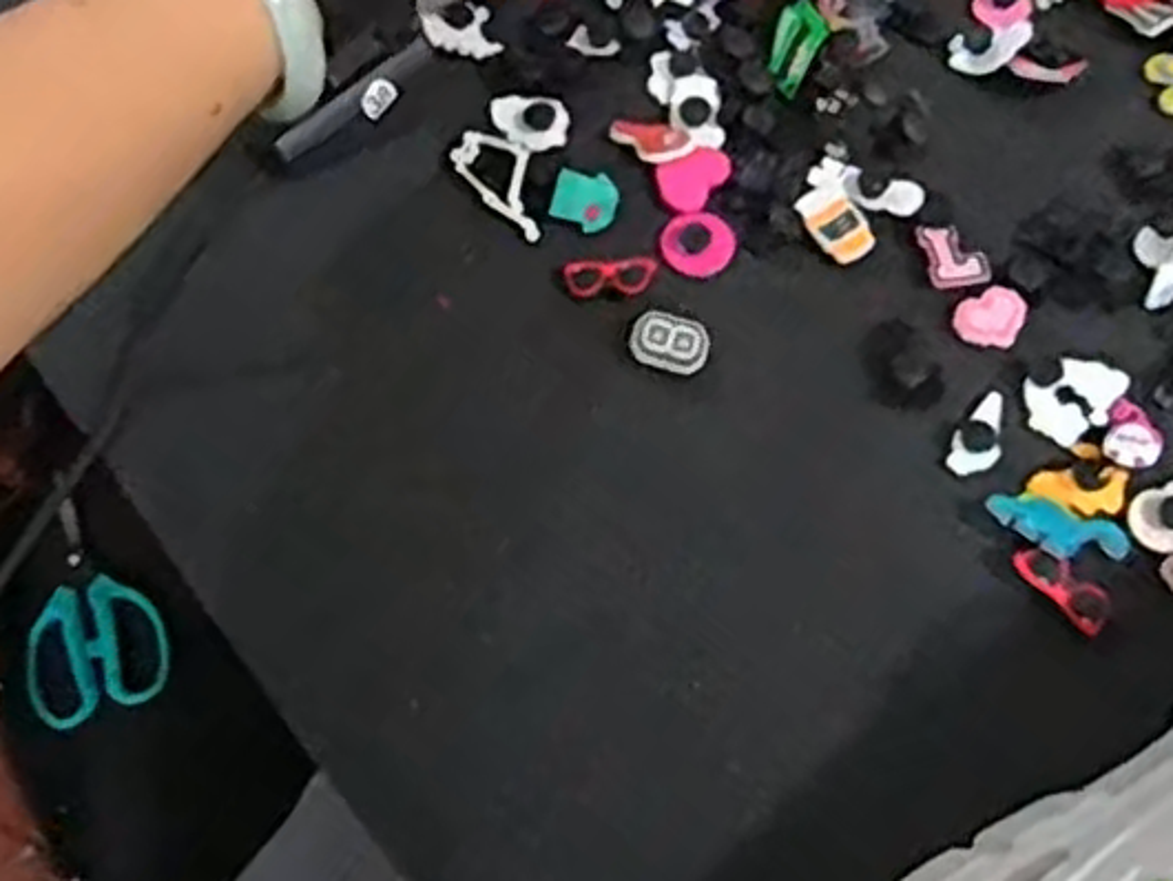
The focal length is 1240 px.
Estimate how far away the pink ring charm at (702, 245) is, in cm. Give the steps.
Endpoints: (657, 245), (737, 245)
Real size ≈ 2.8 cm
Apparent size = 737 - 657 = 80 px
Depth = focal length × real size / apparent size = 1240 × 2.8 / 80 = 43.4 cm
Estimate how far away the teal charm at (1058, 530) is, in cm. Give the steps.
Endpoints: (984, 505), (1130, 552)
Real size ≈ 4.8 cm
Apparent size = √((1130 - 984)² + (552 - 505)²) = 153 px
Depth = focal length × real size / apparent size = 1240 × 4.8 / 153 = 38.9 cm
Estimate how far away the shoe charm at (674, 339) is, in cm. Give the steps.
Endpoints: (629, 332), (709, 355)
Real size ≈ 2.9 cm
Apparent size = √((709 - 629)² + (355 - 332)²) = 83 px
Depth = focal length × real size / apparent size = 1240 × 2.9 / 83 = 43.3 cm
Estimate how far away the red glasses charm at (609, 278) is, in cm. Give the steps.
Endpoints: (559, 277), (657, 271)
Real size ≈ 3.4 cm
Apparent size = √((657 - 559)² + (277 - 271)²) = 98 px
Depth = focal length × real size / apparent size = 1240 × 3.4 / 98 = 43.0 cm
